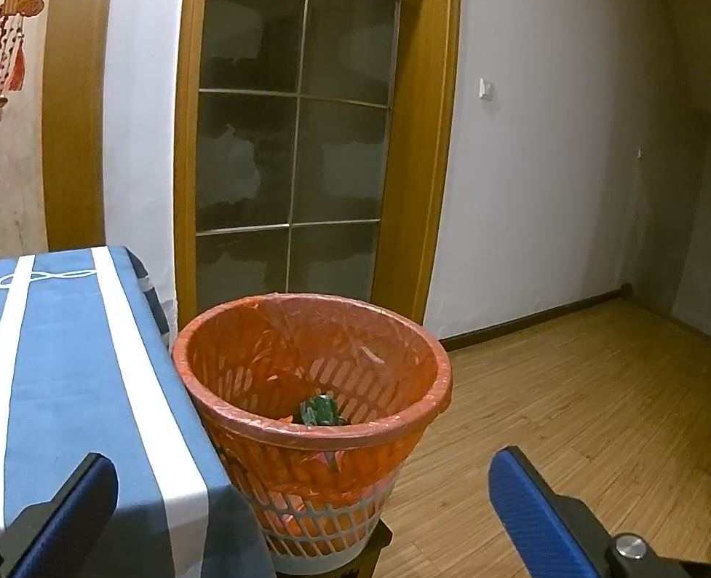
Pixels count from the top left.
measured distance the round orange plastic basket at pixel (233, 362) to the point at (517, 465) ... 0.47 metres
the point at (436, 183) distance from the point at (474, 19) ... 0.73 metres
the point at (378, 28)–the point at (527, 252) distance ... 1.34 metres
the round orange plastic basket at pixel (233, 362) distance to camera ... 0.53 metres
camera-to-point at (527, 252) distance ... 2.28 metres
the point at (517, 465) camera depth ... 0.10 metres
